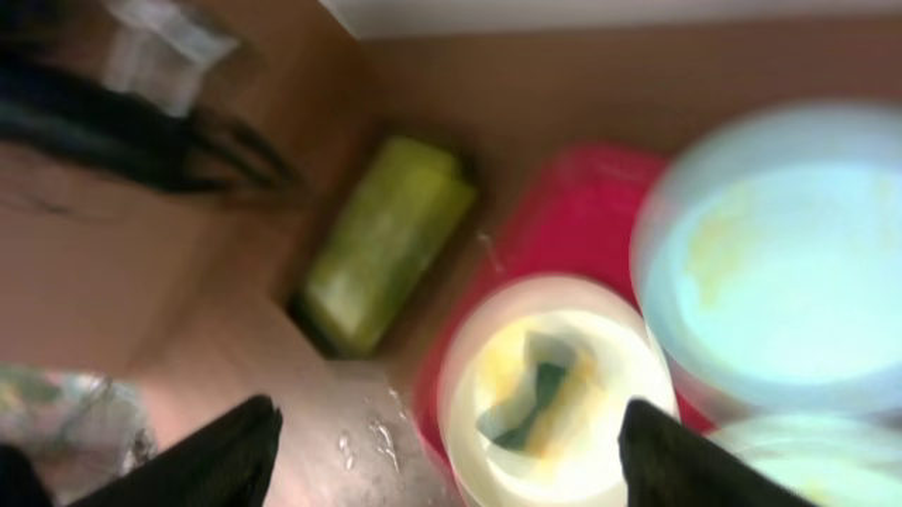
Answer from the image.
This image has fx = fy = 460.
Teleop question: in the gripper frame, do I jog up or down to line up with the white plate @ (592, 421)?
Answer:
down
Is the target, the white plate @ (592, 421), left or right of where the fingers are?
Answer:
right
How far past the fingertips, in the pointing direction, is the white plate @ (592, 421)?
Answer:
18.5 cm
